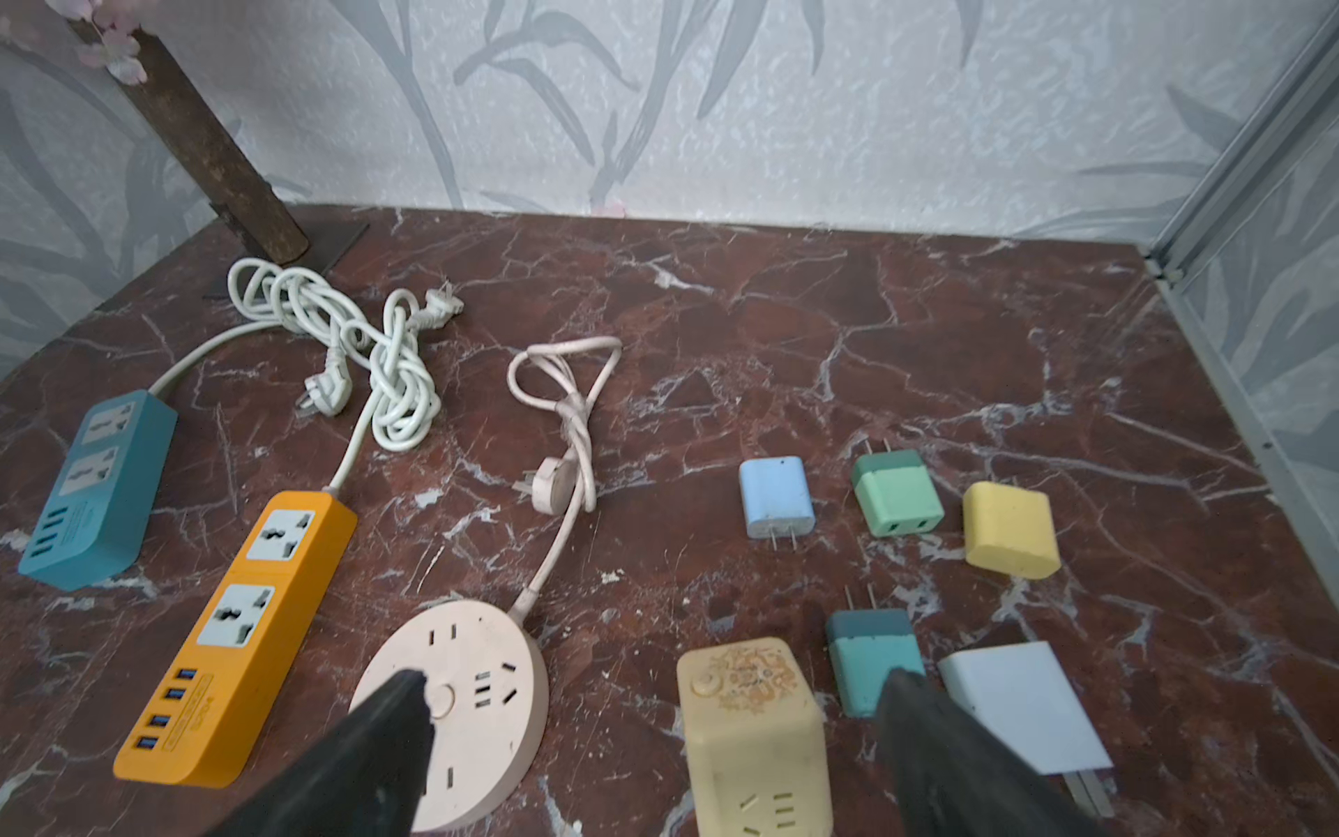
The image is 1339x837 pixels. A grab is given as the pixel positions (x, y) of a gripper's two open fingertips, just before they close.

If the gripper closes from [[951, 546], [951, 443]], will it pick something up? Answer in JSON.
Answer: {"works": false, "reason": "finger_hits_object"}

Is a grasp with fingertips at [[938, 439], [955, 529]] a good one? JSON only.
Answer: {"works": false, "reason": "finger_hits_object"}

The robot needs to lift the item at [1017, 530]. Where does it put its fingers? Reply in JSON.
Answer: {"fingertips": [[983, 477], [990, 594]]}

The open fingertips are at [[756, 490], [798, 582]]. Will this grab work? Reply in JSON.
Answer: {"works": false, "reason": "finger_hits_object"}

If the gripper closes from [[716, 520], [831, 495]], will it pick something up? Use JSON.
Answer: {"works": true}

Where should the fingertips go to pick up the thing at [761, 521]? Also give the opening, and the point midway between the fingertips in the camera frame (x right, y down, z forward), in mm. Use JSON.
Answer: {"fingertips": [[725, 506], [819, 500]], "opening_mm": 64, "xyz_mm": [81, 52, 322]}

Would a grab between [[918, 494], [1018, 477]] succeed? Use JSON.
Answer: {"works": false, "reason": "finger_hits_object"}

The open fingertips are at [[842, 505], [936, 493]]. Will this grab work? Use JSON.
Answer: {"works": true}

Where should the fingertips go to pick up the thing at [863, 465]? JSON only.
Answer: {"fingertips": [[862, 442], [906, 570]]}

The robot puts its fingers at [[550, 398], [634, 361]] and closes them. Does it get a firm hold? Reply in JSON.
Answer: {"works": true}

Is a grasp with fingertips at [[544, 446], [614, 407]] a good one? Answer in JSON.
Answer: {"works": true}

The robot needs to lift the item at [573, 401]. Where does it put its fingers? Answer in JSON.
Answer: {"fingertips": [[553, 438], [605, 415]]}

